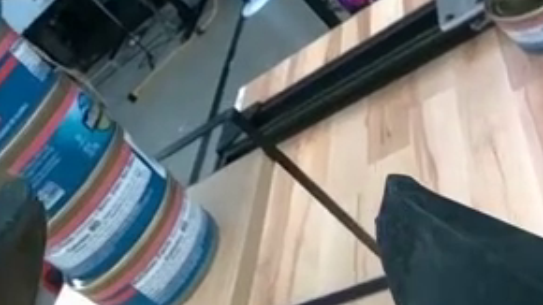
Checking: how far is the surface at 152,77 from the surface at 64,111? Answer in cm.
=> About 414.1cm
how much further back is the surface at 115,27 compared to the surface at 85,274
Answer in cm.
=> About 398.7cm
please estimate depth for the surface at 497,131
Answer in cm.
=> About 49.1cm
